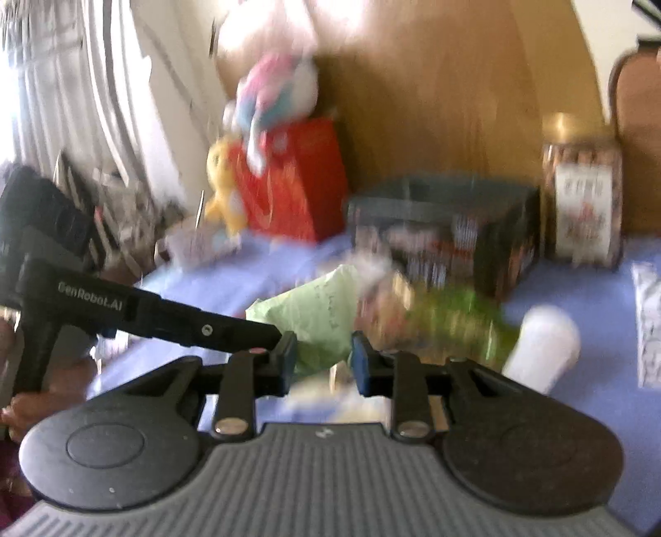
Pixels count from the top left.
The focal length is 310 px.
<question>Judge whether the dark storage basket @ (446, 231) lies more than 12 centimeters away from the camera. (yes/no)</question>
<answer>Yes.</answer>
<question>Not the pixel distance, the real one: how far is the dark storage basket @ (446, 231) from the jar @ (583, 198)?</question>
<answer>Roughly 15.7 centimeters.</answer>
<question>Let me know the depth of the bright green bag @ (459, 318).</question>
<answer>Looks like 20.2 centimeters.</answer>
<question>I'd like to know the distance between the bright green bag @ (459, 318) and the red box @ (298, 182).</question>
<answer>Close to 33.2 centimeters.</answer>
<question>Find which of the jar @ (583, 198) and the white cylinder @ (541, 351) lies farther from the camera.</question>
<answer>My answer is the jar.</answer>
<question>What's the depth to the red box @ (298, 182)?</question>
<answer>The camera is 45.7 centimeters from the red box @ (298, 182).</answer>
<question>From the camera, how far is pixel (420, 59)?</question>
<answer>It's 33.9 centimeters away.</answer>
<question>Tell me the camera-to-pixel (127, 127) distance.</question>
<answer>89.9 centimeters, roughly.</answer>
